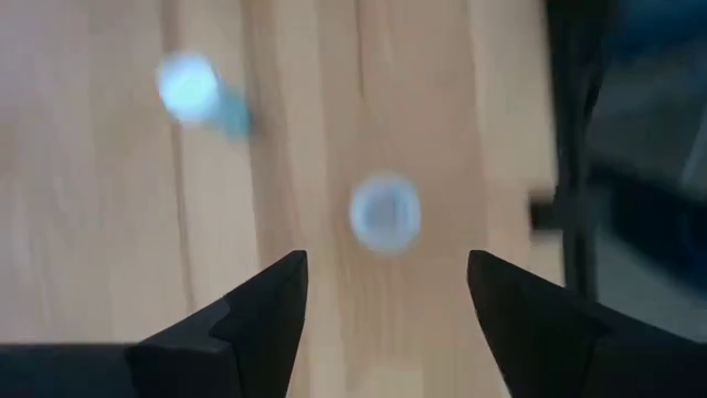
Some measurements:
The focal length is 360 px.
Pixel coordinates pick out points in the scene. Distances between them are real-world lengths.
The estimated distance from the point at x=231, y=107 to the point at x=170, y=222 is 8.9 cm.
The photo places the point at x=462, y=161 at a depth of 21.7 cm.
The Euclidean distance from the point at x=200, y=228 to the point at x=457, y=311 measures 16.3 cm.
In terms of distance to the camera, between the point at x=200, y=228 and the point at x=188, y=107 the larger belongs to the point at x=200, y=228.
